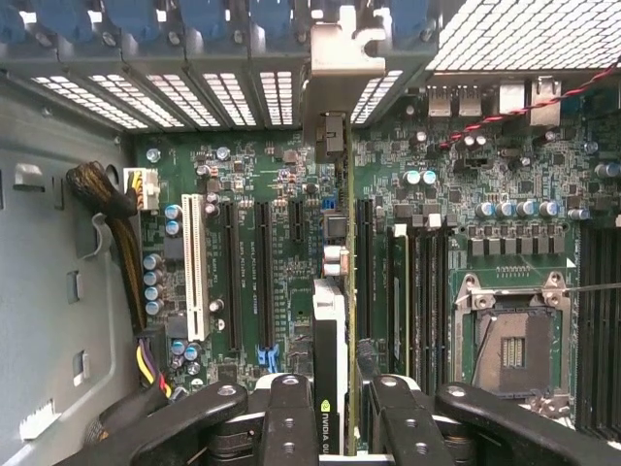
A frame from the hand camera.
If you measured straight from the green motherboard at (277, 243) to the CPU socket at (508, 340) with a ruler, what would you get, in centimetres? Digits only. 16.0
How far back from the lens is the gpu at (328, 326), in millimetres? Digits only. 125
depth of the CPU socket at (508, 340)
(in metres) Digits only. 0.242
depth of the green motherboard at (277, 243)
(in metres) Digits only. 0.235
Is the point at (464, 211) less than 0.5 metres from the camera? yes
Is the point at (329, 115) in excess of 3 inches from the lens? yes
